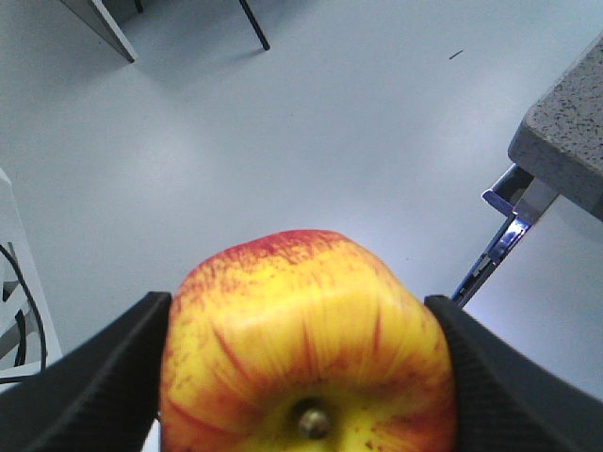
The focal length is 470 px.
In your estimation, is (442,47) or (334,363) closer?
(334,363)

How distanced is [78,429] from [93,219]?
4.402 ft

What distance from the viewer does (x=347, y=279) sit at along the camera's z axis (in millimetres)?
92

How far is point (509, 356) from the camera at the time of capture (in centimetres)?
8.6

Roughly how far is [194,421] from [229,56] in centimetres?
147.1

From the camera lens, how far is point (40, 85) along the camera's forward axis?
1511 mm

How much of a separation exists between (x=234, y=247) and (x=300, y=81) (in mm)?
1324

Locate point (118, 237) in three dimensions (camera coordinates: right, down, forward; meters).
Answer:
(-0.487, 0.079, 1.268)

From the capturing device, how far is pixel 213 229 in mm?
1234

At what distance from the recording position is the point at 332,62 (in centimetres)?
139.1

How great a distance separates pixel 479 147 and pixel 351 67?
435 mm

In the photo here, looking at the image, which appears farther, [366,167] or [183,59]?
[183,59]

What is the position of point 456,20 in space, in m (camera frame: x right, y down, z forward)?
(0.468, -0.560, 1.393)

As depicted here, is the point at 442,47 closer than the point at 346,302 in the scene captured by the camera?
No

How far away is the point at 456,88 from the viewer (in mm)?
1298

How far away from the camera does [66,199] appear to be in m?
1.337

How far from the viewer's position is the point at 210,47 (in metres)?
1.477
